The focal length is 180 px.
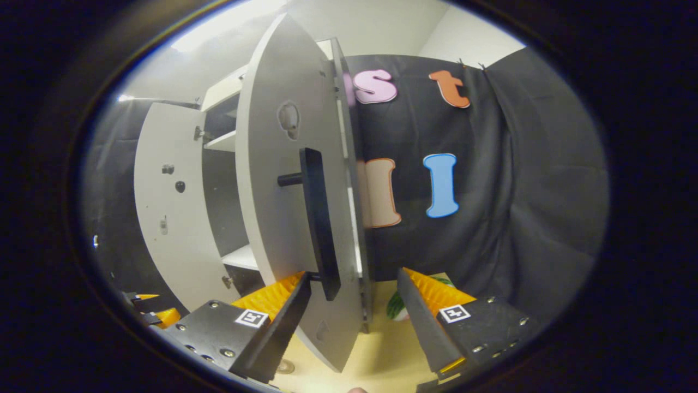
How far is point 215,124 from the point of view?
0.443 metres

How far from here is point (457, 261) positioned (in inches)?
24.15

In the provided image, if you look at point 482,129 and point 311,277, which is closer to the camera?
point 311,277

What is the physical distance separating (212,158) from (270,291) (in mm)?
621

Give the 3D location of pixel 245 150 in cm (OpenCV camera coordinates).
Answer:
(-7.2, -3.9, 9.9)

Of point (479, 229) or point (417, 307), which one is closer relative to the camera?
point (417, 307)

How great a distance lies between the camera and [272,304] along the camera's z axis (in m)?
0.084

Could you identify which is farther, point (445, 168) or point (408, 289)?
point (445, 168)

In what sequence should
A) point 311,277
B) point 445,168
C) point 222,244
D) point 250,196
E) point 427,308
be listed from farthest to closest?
point 445,168 > point 222,244 > point 311,277 > point 250,196 > point 427,308

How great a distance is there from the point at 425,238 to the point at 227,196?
79.5 cm

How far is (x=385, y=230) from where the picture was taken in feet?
2.137

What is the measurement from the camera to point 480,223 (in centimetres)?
57.8

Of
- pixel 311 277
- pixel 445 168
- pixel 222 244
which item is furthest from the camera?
pixel 445 168

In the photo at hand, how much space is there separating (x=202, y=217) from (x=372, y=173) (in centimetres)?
61.4

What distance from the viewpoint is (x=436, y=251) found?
2.059 feet

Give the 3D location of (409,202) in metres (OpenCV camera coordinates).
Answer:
(0.225, 0.006, 0.628)

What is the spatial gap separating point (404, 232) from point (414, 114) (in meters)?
0.539

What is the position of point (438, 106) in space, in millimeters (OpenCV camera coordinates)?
(376, -452, 567)

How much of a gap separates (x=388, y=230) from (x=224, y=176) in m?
0.681

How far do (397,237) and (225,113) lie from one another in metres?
0.885

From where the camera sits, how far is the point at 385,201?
0.622m

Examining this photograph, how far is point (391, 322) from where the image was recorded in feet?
1.429

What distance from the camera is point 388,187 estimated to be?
61.7cm
